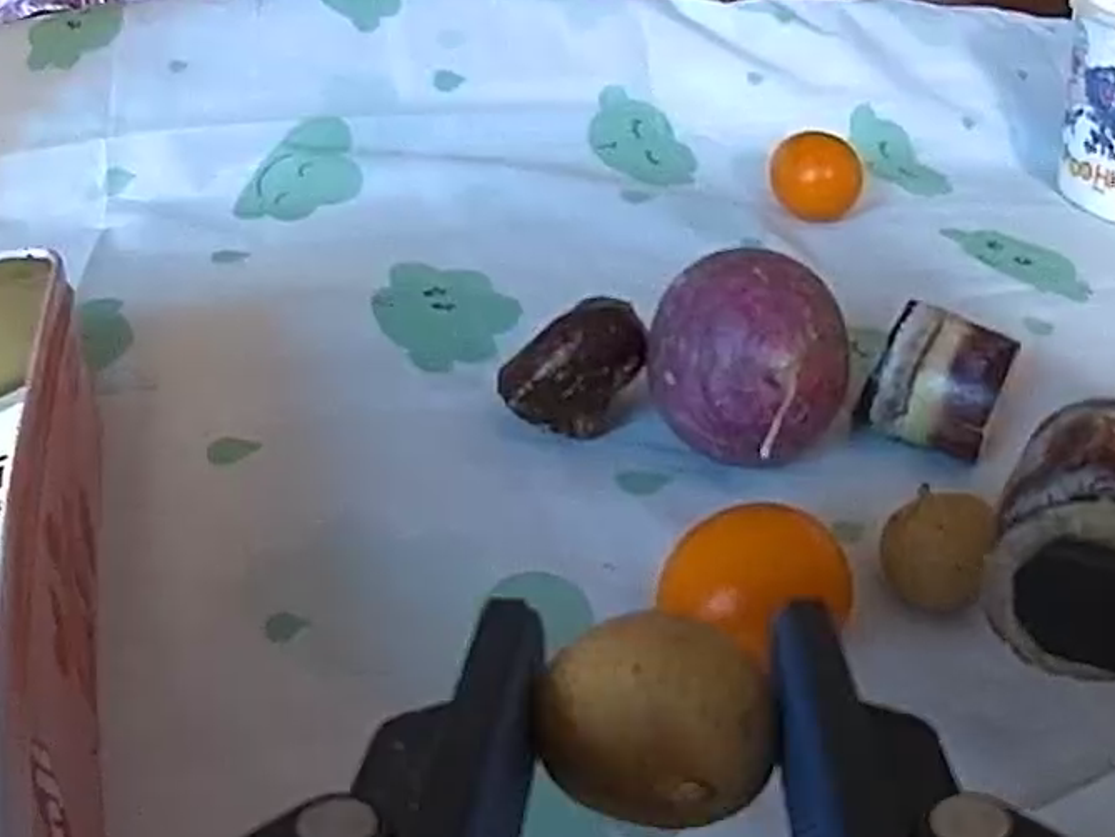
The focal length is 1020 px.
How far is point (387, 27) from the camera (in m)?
0.42
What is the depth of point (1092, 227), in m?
0.43
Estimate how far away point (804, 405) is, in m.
0.23
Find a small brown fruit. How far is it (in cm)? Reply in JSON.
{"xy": [650, 719], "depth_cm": 10.1}
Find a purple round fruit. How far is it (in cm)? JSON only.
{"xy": [744, 342], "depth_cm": 22.3}
